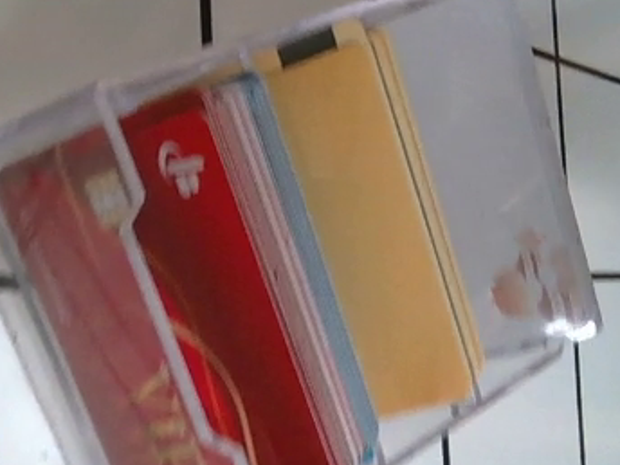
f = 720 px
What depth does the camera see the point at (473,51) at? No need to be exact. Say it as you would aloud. eighteen centimetres
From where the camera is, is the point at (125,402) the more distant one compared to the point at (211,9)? no
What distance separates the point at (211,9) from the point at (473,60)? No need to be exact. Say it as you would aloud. eight centimetres
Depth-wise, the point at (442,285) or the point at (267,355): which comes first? the point at (267,355)
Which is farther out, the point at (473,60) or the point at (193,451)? the point at (473,60)
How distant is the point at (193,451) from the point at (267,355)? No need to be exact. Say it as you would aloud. three centimetres
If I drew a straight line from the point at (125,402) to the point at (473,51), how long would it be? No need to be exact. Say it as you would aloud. eleven centimetres
